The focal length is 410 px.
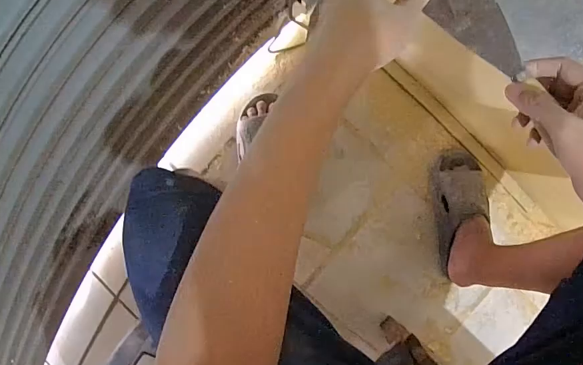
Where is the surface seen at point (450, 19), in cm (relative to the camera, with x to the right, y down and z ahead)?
(13.3, -15.3, 33.4)

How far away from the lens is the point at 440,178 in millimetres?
737

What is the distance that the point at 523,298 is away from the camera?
766mm

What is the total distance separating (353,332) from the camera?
2.555 ft

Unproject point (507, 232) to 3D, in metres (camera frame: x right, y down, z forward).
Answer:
(0.463, 0.103, 0.793)

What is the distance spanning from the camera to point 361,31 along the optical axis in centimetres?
23.2

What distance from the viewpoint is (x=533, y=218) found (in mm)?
762

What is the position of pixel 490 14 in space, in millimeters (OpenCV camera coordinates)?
(166, -158, 318)

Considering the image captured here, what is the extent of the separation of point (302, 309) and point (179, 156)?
0.542 m

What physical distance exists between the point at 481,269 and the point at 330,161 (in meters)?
0.354

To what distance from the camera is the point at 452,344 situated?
0.763 meters

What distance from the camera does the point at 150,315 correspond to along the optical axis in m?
0.257

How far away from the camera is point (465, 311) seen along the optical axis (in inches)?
30.49

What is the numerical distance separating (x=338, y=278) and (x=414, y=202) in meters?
0.213

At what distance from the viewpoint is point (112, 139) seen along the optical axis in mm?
617
